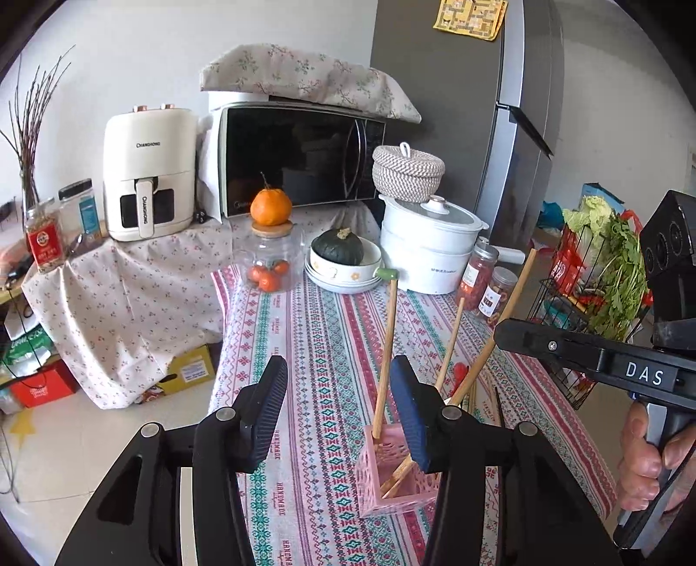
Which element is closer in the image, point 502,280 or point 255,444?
point 255,444

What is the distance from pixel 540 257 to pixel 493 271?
2.34 m

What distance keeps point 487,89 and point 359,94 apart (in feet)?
1.30

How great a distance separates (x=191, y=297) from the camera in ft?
2.00

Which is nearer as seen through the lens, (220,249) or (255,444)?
(255,444)

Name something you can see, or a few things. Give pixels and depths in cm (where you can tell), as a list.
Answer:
- bench [330, 322]: 48.3 cm
- pink holder [383, 474]
- white air fryer [150, 173]: 40.9 cm
- white pot [431, 244]: 51.1 cm
- microwave [300, 157]: 57.4 cm
- bowl [342, 270]: 51.2 cm

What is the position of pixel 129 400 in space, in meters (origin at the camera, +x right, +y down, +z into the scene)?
(-0.536, 0.270, 0.483)

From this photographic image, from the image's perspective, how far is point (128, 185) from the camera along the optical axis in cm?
39.0

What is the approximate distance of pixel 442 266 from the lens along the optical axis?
53.5 centimetres

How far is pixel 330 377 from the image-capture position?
15.00 inches

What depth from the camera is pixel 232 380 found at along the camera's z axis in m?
0.35

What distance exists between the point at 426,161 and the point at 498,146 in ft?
0.95

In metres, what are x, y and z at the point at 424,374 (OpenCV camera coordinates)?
(0.137, 0.129, 0.405)

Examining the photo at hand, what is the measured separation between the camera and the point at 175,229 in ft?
1.71

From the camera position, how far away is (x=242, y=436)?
2.75 inches

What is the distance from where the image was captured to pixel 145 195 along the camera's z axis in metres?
0.39

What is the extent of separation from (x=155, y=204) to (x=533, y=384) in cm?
84.1

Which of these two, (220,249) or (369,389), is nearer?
(369,389)
